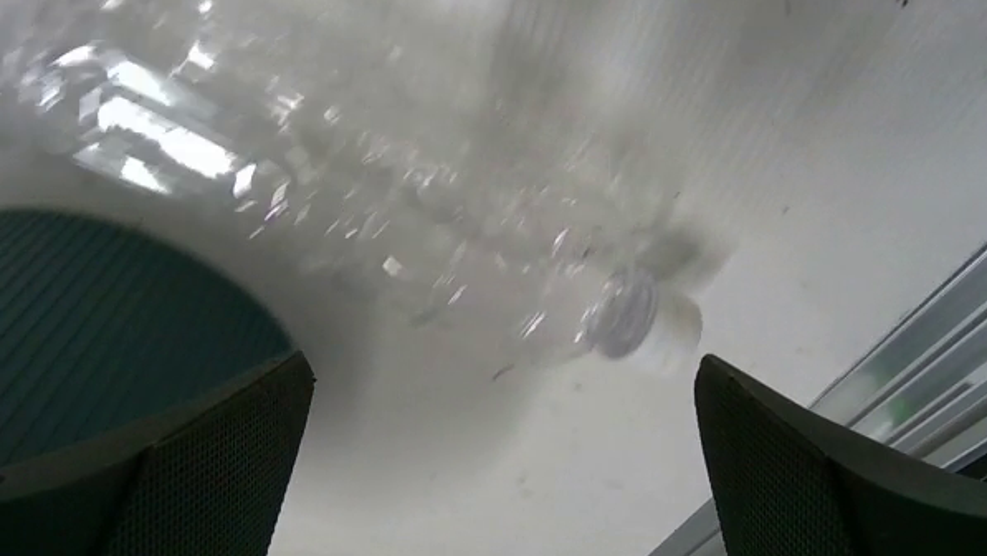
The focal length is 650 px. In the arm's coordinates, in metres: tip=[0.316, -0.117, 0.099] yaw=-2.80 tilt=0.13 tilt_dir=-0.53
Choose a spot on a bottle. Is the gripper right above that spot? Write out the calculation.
Bottle: pixel (159, 75)
Going straight down, the gripper lands at: (533, 151)
Gap right in the image ~ -0.116 m
Gap up in the image ~ 0.023 m
Image right, in the arm's axes = (cos(yaw), sin(yaw)) = (cos(-2.80), sin(-2.80)) = (-0.942, -0.335)
Image up, in the arm's axes = (-sin(yaw), cos(yaw)) = (0.335, -0.942)
Move = gap right * image right + gap up * image up = -0.116 * (-0.942, -0.335) + 0.023 * (0.335, -0.942) = (0.117, 0.017) m
Target = tip + move = (0.316, -0.117) + (0.117, 0.017) = (0.433, -0.100) m
Distance to move = sqrt(0.117**2 + 0.017**2) = 0.118 m
Lined up (within 0.02 m)? 0.118 >= 0.02, so no
